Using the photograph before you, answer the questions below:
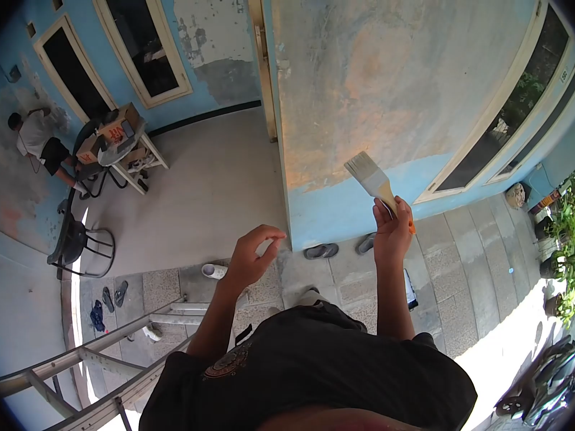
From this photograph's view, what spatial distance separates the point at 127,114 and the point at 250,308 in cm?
186.9

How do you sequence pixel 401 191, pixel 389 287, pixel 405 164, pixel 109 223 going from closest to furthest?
pixel 389 287, pixel 405 164, pixel 401 191, pixel 109 223

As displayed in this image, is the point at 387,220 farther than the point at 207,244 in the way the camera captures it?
No

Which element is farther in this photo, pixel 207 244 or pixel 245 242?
pixel 207 244

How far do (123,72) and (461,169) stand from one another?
3.306 meters

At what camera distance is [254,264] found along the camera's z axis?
39.9cm

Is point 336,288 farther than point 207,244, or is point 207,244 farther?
point 207,244

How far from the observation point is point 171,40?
4.364 feet

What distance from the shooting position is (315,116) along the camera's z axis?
52.0 centimetres

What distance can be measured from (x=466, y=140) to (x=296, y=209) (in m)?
0.892

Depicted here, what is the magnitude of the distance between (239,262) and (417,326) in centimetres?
165.2

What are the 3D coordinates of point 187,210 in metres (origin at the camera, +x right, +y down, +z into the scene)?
(-0.883, -0.046, 1.811)

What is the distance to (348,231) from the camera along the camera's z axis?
58.54 inches

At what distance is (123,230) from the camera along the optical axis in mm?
1649

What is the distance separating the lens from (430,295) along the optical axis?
4.715 feet

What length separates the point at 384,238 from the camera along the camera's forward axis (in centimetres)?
41.8

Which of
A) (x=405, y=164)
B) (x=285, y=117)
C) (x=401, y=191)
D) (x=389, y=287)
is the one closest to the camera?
(x=389, y=287)

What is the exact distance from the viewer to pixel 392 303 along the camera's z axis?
1.303 ft

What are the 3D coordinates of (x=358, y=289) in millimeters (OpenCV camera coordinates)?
(525, 545, 1513)

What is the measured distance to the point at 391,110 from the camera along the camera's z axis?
0.537 metres

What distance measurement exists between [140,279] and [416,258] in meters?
2.318

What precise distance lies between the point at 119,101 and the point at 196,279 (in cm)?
195.5

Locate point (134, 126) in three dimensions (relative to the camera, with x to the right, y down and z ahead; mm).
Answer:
(-1297, -752, 1437)
